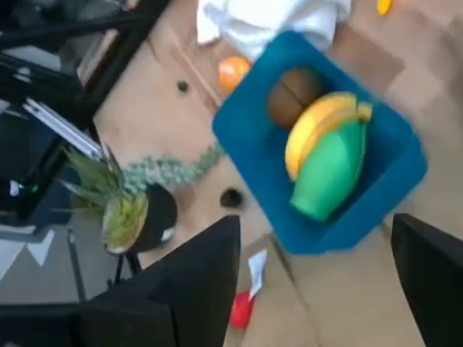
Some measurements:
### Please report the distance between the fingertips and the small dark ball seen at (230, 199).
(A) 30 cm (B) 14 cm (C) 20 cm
A

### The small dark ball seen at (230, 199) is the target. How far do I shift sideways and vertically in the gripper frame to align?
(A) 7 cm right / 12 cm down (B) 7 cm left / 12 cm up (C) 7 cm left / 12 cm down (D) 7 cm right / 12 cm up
C

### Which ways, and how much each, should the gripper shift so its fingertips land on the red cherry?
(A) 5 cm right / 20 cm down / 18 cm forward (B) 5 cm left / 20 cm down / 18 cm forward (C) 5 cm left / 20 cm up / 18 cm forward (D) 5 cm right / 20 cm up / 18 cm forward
B

